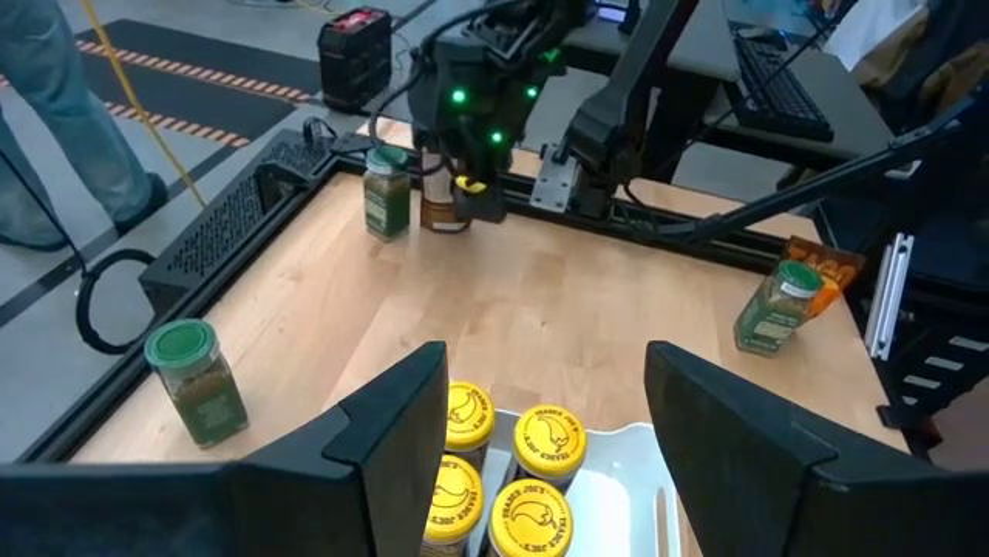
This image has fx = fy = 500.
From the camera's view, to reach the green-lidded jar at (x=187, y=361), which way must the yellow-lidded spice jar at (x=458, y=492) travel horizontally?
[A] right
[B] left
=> B
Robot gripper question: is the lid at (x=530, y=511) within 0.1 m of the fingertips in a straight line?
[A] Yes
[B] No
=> B
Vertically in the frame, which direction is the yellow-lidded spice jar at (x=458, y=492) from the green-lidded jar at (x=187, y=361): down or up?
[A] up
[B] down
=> B
